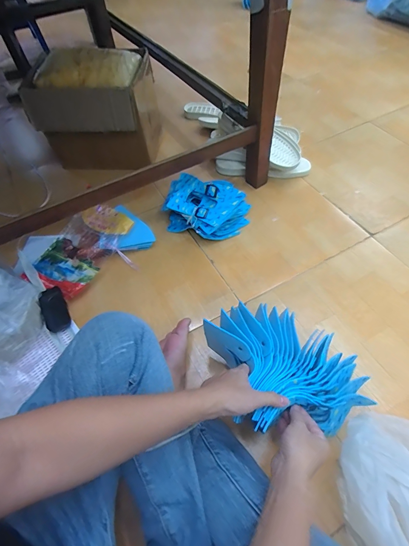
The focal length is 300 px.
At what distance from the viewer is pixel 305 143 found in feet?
3.298

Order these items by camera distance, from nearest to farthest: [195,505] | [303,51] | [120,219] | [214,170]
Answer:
[195,505], [120,219], [214,170], [303,51]

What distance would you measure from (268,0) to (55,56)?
24.20 inches

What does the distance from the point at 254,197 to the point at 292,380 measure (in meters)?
0.565

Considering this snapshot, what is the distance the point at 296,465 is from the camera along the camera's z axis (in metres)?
0.381

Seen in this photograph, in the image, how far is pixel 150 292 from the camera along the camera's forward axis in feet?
2.385

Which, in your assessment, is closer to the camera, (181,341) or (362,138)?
(181,341)

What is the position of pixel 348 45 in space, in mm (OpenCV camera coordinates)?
(702, -1107, 1487)

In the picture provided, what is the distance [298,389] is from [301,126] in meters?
0.928

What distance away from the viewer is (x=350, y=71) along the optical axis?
1.328m

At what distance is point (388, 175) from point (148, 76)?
78.9cm

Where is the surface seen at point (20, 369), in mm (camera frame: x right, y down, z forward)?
(-380, 199, 627)

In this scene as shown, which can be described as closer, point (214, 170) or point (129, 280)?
point (129, 280)

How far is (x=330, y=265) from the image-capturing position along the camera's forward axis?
0.745 m

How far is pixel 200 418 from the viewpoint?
0.386 meters

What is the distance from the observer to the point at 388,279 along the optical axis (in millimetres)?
713

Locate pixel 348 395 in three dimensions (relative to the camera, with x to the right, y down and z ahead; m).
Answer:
(0.229, 0.195, 0.484)

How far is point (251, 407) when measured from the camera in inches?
16.46

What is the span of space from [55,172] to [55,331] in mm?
649

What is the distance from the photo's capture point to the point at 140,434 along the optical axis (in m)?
0.340

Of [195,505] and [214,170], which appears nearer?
[195,505]

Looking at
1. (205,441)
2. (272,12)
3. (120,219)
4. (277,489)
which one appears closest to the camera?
(277,489)

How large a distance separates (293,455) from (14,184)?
1.159 metres
